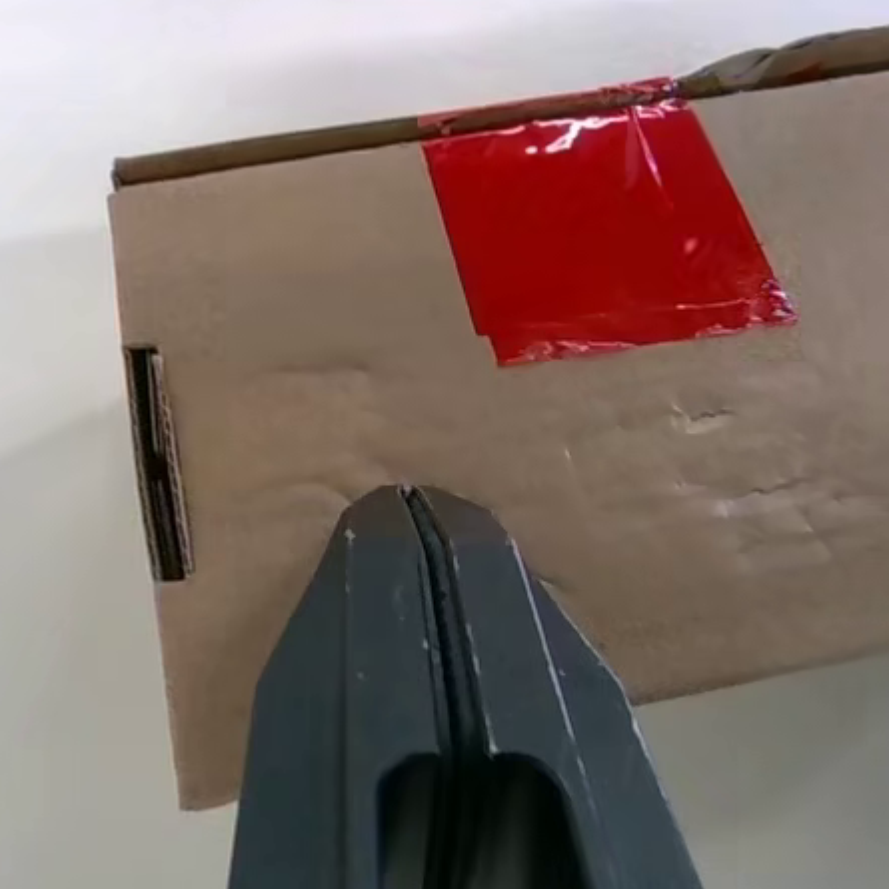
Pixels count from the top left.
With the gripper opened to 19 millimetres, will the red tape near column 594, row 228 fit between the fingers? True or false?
False
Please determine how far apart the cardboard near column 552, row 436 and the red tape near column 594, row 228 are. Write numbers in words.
Thirty-five millimetres
